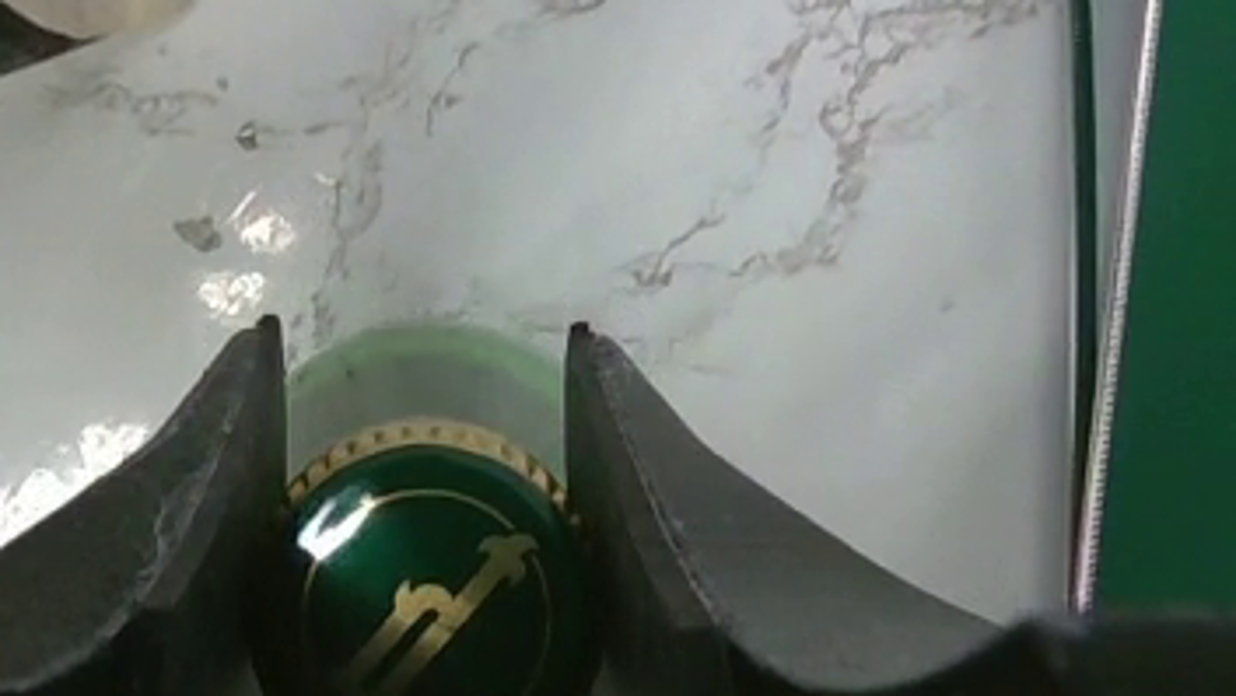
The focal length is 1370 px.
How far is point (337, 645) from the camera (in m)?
0.070
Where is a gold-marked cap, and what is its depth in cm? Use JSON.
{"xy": [425, 638], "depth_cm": 10.2}
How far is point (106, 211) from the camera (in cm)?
31.6
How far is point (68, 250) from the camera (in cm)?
31.4
